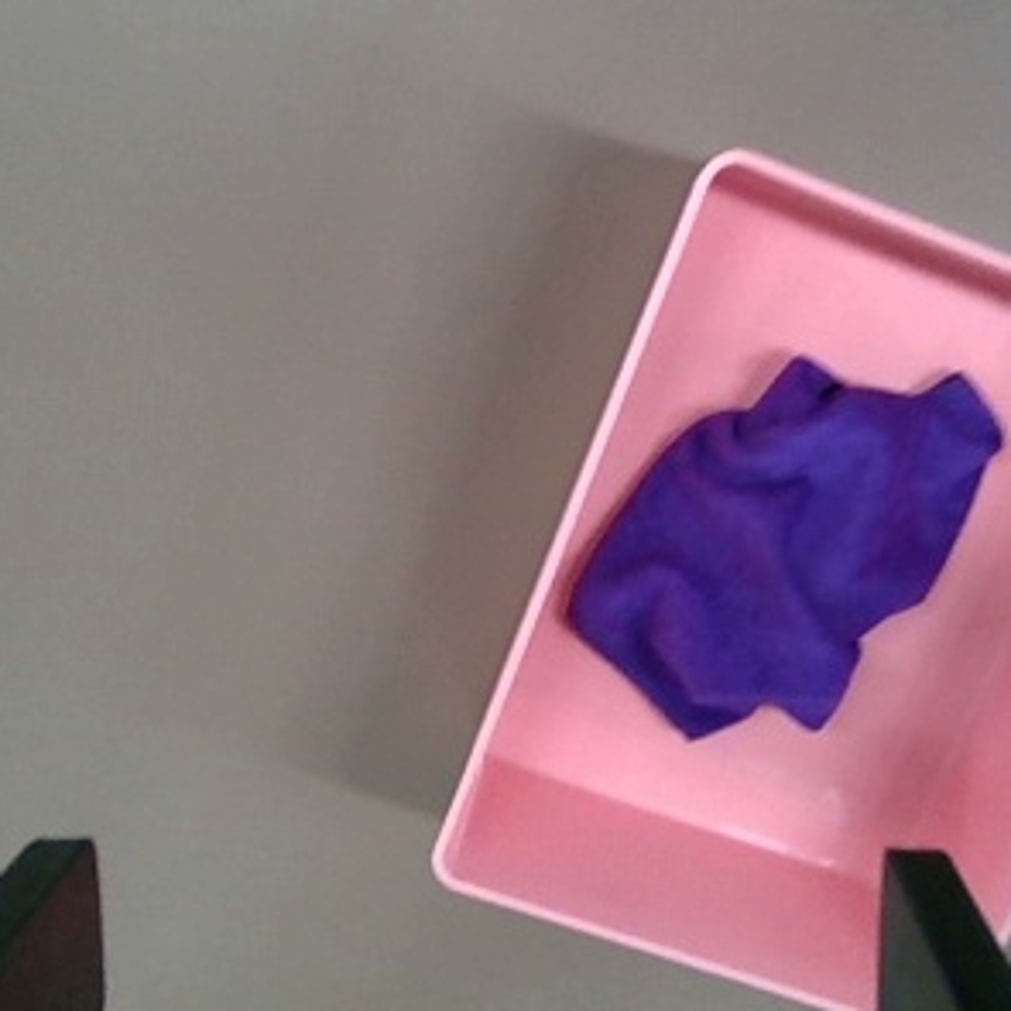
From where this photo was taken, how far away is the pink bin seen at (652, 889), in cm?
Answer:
Roughly 58.5 centimeters
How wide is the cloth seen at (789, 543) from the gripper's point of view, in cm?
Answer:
Roughly 12.5 centimeters
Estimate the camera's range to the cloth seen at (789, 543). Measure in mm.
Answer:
Roughly 577 millimeters
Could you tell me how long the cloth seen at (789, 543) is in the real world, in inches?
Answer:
Roughly 7.2 inches
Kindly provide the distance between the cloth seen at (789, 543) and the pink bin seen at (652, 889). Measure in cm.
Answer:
Roughly 16.5 centimeters
